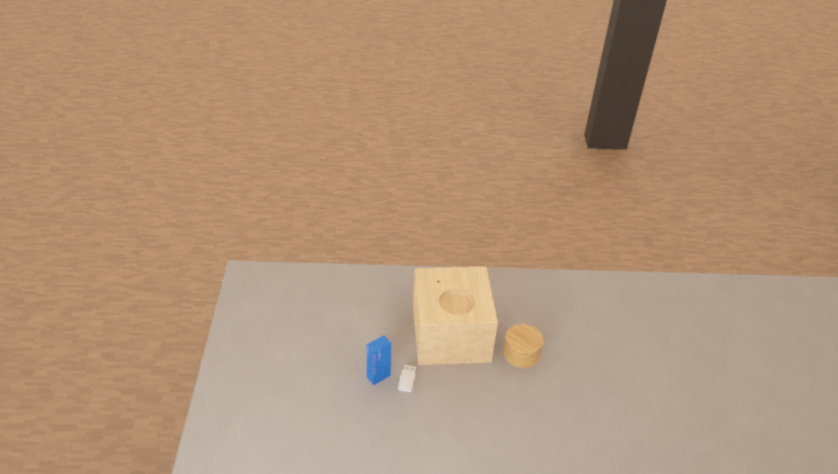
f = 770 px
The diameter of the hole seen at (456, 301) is 0.043 metres.
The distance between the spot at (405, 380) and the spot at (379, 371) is 0.033 metres.
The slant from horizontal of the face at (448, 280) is 0°.
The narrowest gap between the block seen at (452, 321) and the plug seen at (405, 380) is 0.008 metres.
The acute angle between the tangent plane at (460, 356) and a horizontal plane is 90°.
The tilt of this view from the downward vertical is 48°.
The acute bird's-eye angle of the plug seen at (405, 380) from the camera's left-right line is 80°.
